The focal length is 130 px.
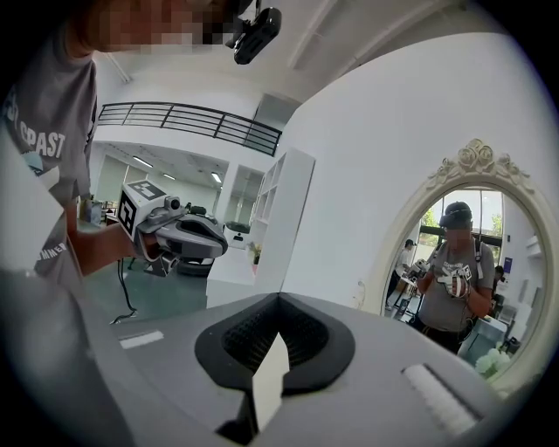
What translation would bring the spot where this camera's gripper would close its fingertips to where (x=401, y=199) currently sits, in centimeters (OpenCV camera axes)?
(40.7, -13.7, 23.6)

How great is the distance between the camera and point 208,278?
91.6 cm

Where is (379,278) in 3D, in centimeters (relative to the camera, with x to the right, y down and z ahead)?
(32.1, 17.5, 35.1)

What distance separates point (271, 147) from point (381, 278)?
3.590 m

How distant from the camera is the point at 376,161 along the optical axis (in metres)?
0.463

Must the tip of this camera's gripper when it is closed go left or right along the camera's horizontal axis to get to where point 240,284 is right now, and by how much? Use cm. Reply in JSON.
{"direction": "left", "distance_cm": 31.3}

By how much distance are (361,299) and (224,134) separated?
3.865 metres

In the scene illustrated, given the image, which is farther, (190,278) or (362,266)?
(190,278)

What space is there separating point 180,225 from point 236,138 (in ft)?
11.799

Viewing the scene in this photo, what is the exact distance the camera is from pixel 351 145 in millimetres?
646

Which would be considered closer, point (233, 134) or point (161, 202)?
point (161, 202)

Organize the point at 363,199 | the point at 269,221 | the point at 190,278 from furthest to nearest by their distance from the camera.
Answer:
the point at 190,278, the point at 269,221, the point at 363,199

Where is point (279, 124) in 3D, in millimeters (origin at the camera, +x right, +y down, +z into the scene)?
(-36, -3131, 3528)

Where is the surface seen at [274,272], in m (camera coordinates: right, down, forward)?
(-0.047, 0.404, 1.075)

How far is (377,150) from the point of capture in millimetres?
463

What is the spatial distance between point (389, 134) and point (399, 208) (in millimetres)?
348

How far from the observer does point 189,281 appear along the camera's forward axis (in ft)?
6.181

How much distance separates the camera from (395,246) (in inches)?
13.11

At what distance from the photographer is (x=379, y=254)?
0.376 metres

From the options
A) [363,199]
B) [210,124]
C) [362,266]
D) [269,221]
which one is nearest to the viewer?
[362,266]

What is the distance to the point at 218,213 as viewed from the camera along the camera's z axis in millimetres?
2792

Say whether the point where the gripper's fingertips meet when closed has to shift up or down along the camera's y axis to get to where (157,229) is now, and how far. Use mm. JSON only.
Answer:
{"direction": "up", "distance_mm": 46}

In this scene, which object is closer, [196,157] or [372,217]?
[372,217]

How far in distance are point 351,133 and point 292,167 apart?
50.8 cm

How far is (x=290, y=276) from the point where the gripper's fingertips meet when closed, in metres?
0.965

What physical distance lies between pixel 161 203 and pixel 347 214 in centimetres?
66.7

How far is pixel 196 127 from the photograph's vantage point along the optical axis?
8.328ft
